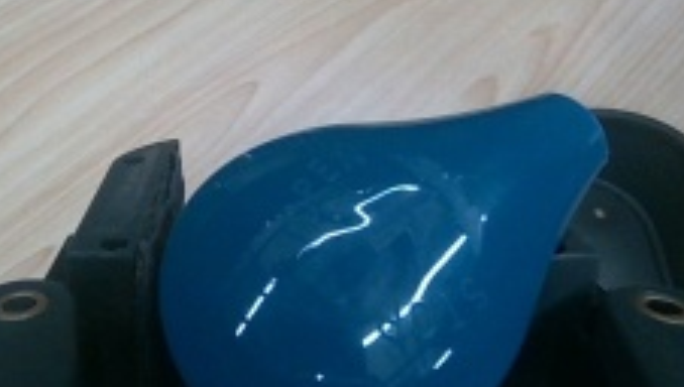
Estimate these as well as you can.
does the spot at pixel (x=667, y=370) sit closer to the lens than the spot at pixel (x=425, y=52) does Yep
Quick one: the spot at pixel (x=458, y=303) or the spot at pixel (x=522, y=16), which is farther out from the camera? The spot at pixel (x=522, y=16)
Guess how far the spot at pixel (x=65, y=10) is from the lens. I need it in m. ~0.263 metres
